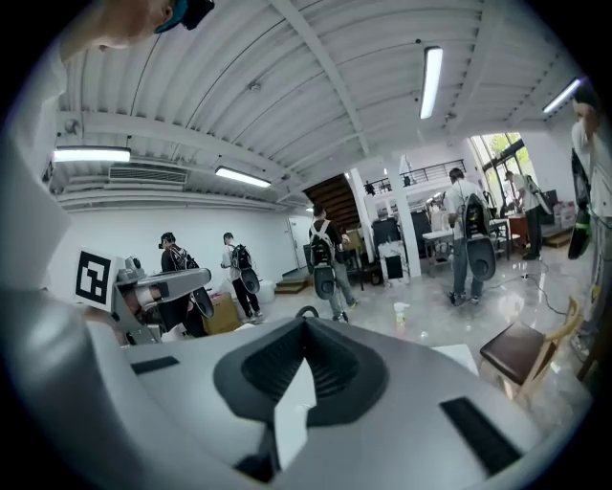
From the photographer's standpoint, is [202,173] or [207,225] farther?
[207,225]

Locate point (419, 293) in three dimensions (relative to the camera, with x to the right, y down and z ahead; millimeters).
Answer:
(1822, 794, 1950)

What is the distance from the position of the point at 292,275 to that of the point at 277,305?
6.041 ft

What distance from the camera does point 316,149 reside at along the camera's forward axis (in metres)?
2.54

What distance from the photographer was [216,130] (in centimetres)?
145.7

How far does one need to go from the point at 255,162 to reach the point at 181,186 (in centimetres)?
141.7

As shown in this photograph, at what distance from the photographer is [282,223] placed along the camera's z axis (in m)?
5.04

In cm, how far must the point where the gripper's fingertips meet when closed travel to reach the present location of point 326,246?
163.7

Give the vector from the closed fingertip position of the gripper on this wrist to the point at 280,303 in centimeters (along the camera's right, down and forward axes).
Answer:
(-60.9, 128.2, 298.7)

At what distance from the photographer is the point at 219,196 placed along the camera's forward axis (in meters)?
2.72

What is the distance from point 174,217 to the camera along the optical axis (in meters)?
2.25

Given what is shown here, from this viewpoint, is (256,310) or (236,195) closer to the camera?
(256,310)

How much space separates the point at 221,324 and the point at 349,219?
4.53 metres

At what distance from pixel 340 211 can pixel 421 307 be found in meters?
3.67

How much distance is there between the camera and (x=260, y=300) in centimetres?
332.9

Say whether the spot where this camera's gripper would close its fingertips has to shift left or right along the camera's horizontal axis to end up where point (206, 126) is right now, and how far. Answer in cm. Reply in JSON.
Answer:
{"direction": "left", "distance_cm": 131.6}

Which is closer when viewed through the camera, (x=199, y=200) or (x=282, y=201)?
(x=199, y=200)

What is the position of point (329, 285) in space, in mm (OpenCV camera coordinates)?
(284, 541, 1856)

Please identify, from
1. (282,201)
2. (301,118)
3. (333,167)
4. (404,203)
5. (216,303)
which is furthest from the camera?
(282,201)

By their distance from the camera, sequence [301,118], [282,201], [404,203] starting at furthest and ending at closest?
1. [282,201]
2. [404,203]
3. [301,118]

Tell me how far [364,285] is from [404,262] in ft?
3.31

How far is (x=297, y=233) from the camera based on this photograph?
5340 mm

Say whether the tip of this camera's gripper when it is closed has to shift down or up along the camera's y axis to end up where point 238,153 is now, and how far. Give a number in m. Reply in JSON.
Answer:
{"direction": "up", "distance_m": 1.501}

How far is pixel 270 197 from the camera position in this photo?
4320 millimetres

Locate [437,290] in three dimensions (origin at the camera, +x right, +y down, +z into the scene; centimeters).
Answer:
(208.8, 73.6, 180.3)

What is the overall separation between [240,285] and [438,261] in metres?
4.05

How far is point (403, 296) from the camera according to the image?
2.06 m
